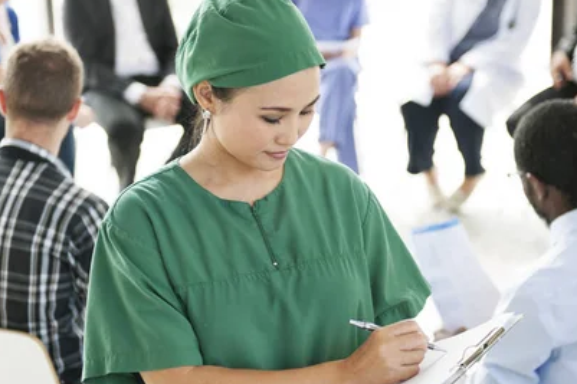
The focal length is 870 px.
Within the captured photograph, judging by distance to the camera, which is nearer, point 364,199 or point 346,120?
point 364,199

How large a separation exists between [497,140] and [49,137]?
4.08 m

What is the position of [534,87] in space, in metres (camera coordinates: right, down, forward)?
(1.87, -0.80, 6.50)

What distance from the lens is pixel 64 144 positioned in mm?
3991

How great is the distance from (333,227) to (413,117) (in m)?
3.28

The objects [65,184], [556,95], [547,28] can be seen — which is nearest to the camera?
[65,184]

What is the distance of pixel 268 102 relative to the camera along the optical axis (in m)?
1.20

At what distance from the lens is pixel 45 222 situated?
6.34ft

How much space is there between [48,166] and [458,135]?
114 inches

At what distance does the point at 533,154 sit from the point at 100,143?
446 cm

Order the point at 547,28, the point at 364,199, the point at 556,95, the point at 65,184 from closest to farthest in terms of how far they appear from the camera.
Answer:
the point at 364,199, the point at 65,184, the point at 556,95, the point at 547,28

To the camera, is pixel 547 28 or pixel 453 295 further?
pixel 547 28

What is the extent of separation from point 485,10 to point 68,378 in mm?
3099

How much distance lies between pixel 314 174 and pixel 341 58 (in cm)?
328

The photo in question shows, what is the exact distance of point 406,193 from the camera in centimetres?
482

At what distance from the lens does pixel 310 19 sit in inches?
179

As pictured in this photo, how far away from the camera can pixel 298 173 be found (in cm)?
137

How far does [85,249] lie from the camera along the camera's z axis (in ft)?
6.43

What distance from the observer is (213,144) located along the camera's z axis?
4.30 feet

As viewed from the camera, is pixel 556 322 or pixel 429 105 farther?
pixel 429 105

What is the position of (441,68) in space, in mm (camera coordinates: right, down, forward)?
(784, -636, 4420)

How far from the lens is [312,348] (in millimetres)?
1299

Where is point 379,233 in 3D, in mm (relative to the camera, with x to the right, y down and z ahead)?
(145, 67, 1392)
